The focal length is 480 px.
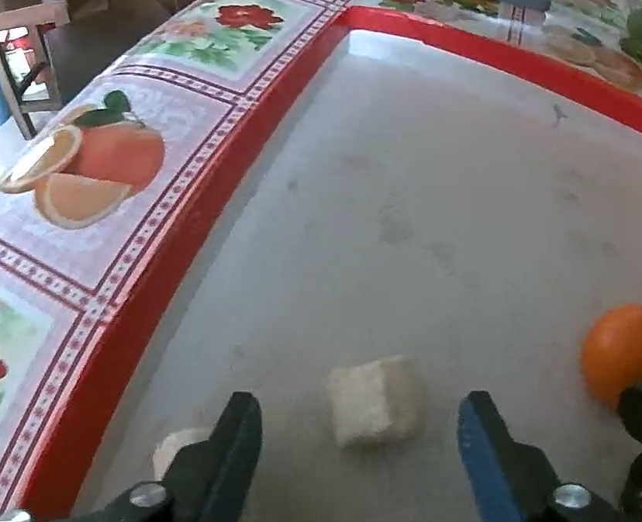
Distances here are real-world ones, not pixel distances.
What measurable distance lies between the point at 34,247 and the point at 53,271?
0.052 feet

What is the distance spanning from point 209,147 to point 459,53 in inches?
5.59

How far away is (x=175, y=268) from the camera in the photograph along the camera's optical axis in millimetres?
153

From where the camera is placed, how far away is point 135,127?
0.207m

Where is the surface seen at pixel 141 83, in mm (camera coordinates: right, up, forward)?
(-95, 93, 225)

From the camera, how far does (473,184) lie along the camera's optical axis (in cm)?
20.0

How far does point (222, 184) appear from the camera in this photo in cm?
17.1

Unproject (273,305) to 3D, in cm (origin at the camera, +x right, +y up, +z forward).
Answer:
(-1.7, -1.5, 16.4)

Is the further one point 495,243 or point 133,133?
point 133,133

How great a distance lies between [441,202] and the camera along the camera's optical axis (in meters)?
0.193

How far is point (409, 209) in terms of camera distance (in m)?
0.190

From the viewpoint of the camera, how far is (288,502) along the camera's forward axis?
0.417ft

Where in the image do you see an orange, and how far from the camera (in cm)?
[628,354], 12.9 cm

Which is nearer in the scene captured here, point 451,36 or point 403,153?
point 403,153

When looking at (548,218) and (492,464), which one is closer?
(492,464)

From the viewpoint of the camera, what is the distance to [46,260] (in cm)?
16.6

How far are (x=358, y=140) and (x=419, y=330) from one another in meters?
0.096

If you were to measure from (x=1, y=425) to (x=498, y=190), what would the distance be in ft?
0.722

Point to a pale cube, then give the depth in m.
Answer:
(374,400), 0.126 m
